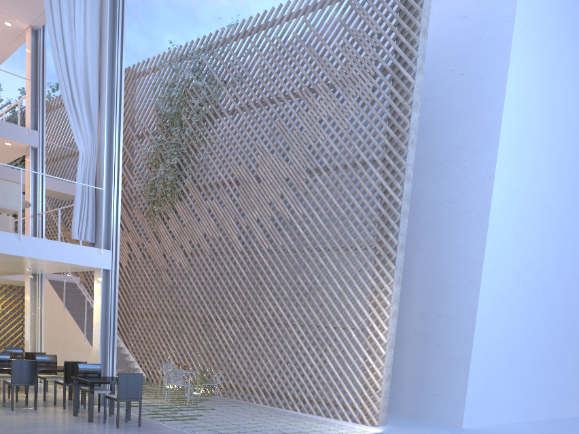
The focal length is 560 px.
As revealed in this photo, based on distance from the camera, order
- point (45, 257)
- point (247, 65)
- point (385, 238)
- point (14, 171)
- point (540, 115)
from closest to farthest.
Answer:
point (45, 257), point (385, 238), point (540, 115), point (247, 65), point (14, 171)

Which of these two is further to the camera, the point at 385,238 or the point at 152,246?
the point at 152,246

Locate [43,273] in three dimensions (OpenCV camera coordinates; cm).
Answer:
(-270, 61, 643)

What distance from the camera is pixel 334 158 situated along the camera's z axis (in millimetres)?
5981

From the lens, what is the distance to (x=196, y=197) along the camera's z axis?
7.32 metres

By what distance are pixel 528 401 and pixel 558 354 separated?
0.91 meters

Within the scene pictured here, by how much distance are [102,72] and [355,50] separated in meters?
2.28

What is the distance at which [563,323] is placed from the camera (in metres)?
6.98

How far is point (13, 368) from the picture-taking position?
14.5 ft

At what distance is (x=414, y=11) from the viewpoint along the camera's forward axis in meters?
5.79

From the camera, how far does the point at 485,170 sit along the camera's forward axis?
19.5 feet

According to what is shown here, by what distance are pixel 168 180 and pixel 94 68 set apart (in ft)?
7.33

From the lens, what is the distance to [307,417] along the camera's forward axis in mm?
5267

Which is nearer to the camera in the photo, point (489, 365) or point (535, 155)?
point (489, 365)

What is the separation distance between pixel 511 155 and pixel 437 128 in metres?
0.84

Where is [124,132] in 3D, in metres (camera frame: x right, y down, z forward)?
(-2.25, -1.04, 8.68)

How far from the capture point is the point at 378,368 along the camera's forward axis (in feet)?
16.9

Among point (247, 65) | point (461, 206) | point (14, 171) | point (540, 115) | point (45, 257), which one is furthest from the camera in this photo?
point (14, 171)

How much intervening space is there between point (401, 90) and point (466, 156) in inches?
40.0

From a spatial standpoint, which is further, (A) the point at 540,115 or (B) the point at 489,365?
(A) the point at 540,115

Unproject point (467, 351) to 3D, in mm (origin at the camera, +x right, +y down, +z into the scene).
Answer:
(1809, 1291, 5565)

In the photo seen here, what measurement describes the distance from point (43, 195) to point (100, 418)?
326 cm

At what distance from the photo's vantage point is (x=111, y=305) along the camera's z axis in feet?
16.9
